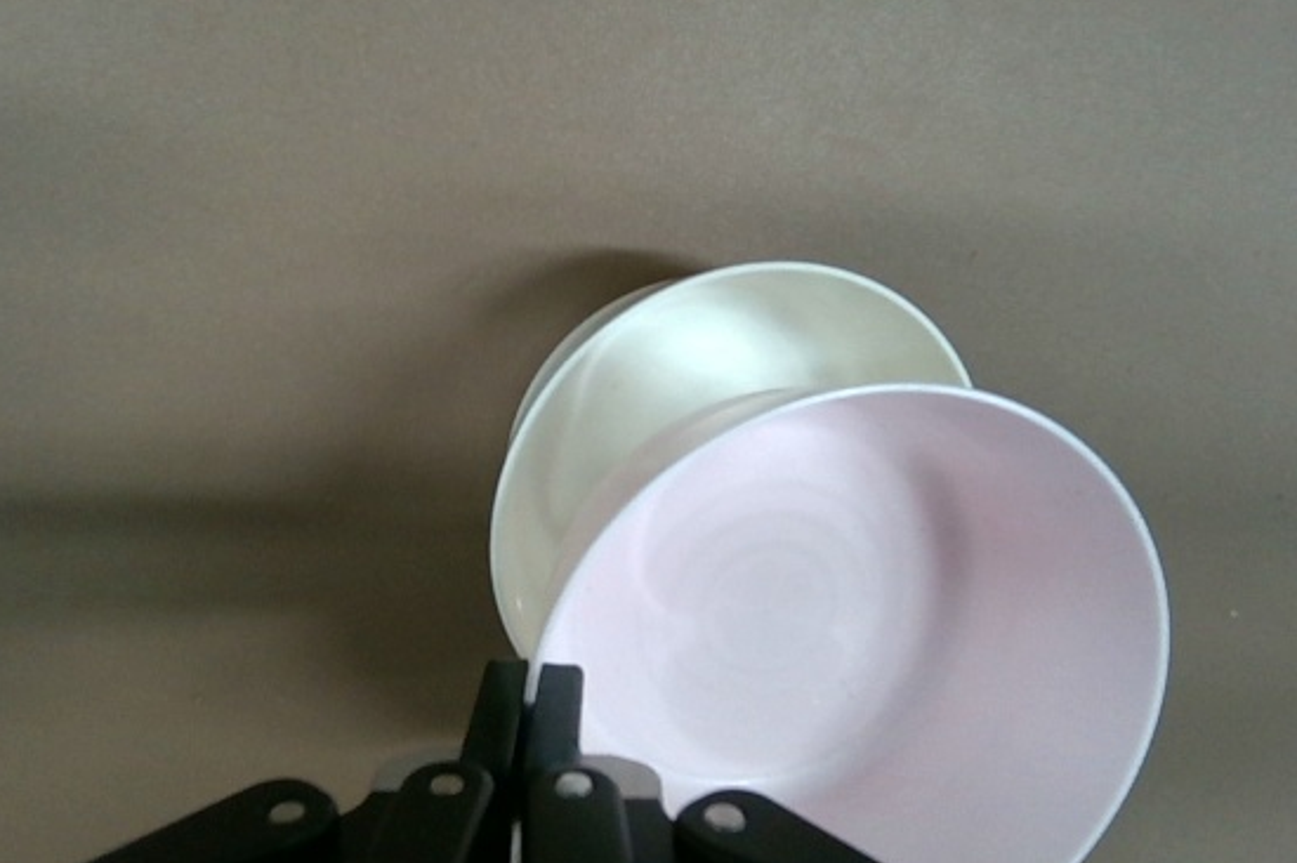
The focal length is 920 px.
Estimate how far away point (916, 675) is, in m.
0.192
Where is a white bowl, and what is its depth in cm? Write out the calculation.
Location: (673, 350)
Edges: (491, 528), (882, 285)
Size in pixels = √((882 - 491)² + (528 - 285)²) = 460 px
True size ≈ 11.3 cm
Depth = focal length · true size / size in pixels = 920 · 11.3 / 460 = 22.6 cm
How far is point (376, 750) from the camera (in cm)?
23.9
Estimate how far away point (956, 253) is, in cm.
24.2
